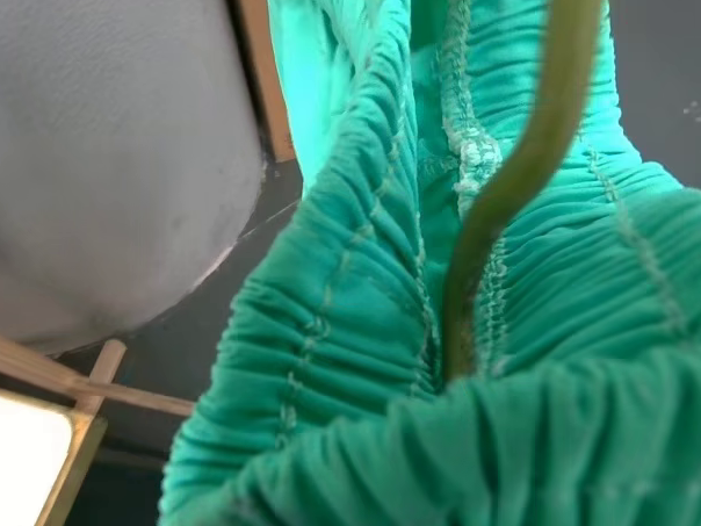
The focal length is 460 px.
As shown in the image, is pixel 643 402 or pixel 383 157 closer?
pixel 643 402

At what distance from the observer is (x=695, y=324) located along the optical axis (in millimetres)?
70

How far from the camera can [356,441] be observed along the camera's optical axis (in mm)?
60

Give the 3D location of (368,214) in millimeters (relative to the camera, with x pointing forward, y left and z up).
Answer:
(83, -3, 9)

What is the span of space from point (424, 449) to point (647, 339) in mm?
43

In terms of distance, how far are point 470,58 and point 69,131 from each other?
0.611 meters

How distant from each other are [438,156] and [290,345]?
0.069m

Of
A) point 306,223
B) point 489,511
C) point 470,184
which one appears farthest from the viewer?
point 470,184

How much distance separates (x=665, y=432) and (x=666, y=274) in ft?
0.109

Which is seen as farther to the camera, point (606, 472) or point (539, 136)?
point (539, 136)

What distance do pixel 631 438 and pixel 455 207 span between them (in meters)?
0.068

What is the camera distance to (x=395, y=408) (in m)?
0.061

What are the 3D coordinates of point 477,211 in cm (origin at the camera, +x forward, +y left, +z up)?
(9.5, -2.7, 1.1)

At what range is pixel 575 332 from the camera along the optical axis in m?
0.080

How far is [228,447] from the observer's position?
0.233 ft

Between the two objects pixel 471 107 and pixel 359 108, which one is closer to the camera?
pixel 359 108

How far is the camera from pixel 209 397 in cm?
7.4

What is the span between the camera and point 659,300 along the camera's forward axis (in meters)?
0.077

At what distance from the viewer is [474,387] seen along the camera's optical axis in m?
0.061

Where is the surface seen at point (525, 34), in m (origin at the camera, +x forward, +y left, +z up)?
(0.124, -0.048, 0.063)

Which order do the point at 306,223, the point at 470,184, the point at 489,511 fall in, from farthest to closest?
the point at 470,184, the point at 306,223, the point at 489,511

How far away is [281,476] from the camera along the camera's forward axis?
61mm

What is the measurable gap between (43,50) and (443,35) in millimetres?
572
